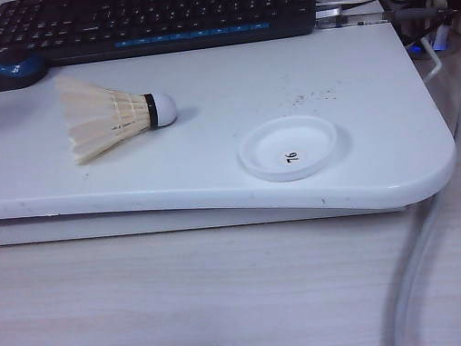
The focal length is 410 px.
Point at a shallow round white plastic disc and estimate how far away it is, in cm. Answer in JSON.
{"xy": [289, 146], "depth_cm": 29.4}
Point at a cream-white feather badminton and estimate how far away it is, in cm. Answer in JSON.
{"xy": [110, 115], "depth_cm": 32.1}
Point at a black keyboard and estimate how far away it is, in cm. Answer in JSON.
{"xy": [146, 14], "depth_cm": 49.4}
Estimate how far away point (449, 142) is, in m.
0.27
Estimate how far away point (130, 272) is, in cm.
29.8
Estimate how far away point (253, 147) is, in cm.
29.7
